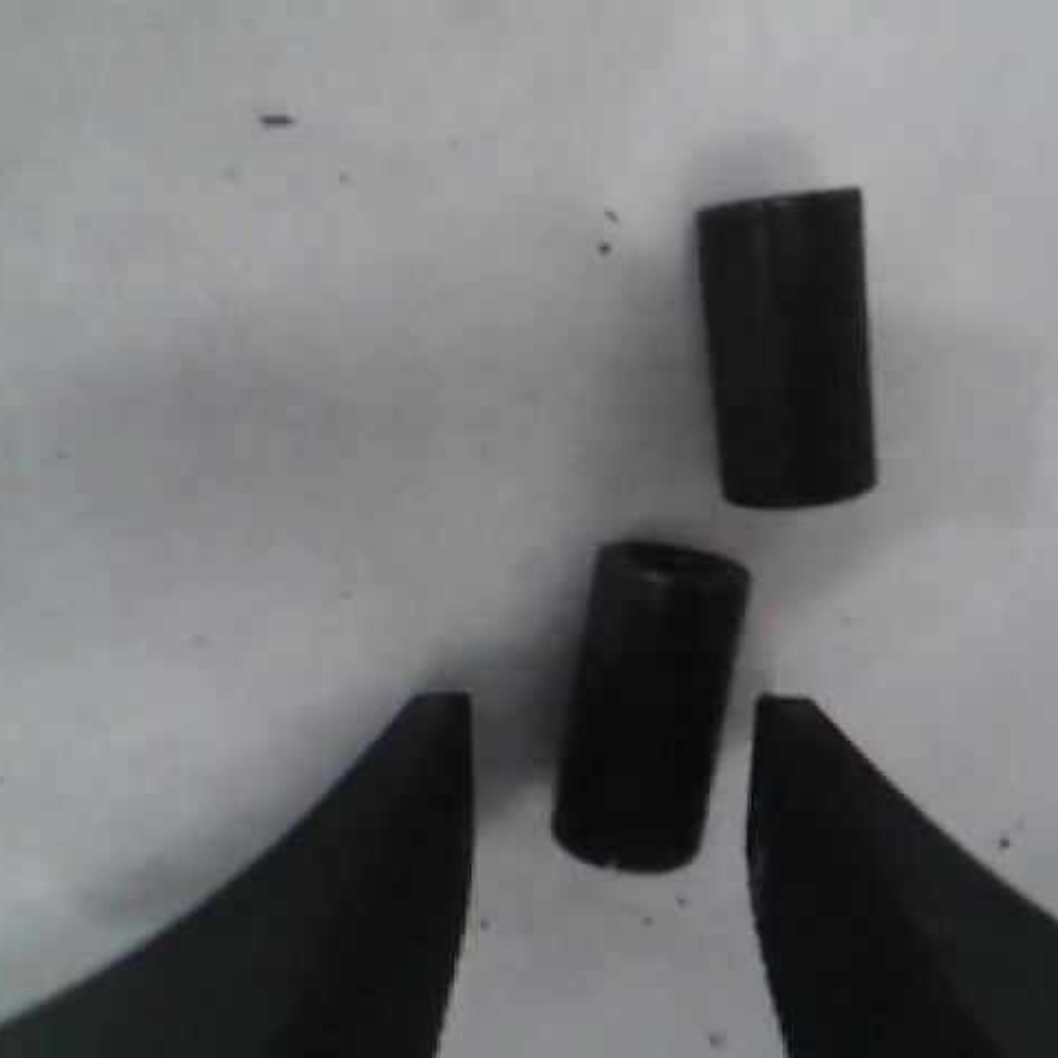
How far should the jaws open to grab the black sleeve?
=> 17 millimeters.
Quick one: depth of the black sleeve?
=> 117 millimeters.
how long the black sleeve is?
=> 37 millimeters.
Distance from the black sleeve located at (649, 699) to the white cloth located at (166, 400)?
=> 59 millimeters.
Quick one: depth of the white cloth?
=> 110 millimeters.
